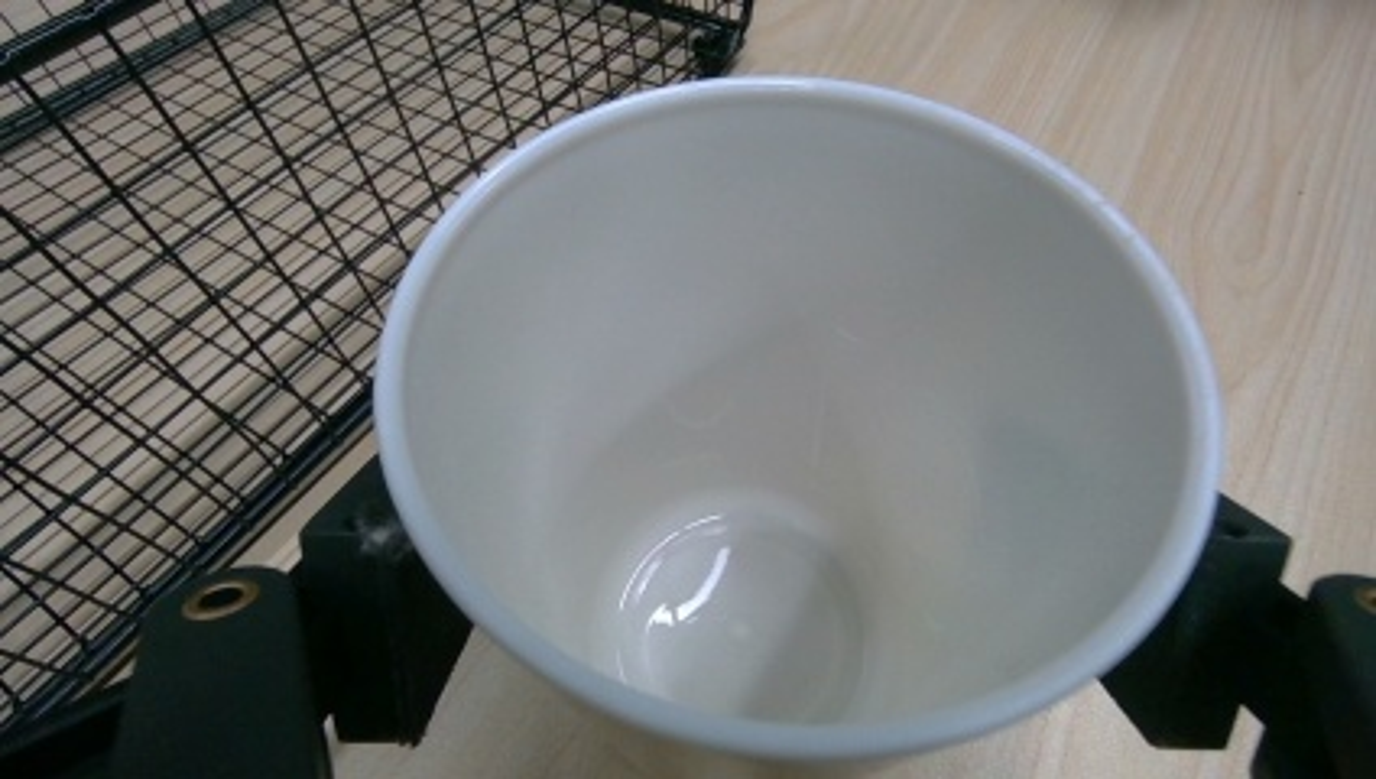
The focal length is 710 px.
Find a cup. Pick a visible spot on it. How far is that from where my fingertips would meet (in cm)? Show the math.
Where the fingertips would meet: pixel (748, 436), depth: about 11.4 cm
Cup: pixel (796, 423), depth: about 11.2 cm
Ahead = object depth - fingertip depth = 11.2 - 11.4 = -0.2 cm
Right of the fingertips: about 0.8 cm
Down from the fingertips: about -0.2 cm
Straight-line distance = sqrt(ahead^2 + right^2 + down^2) = sqrt((-0.2)^2 + 0.8^2 + (-0.2)^2) = 0.8 cm
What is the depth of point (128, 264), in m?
0.21
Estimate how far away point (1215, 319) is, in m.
0.19
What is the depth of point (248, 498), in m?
0.16
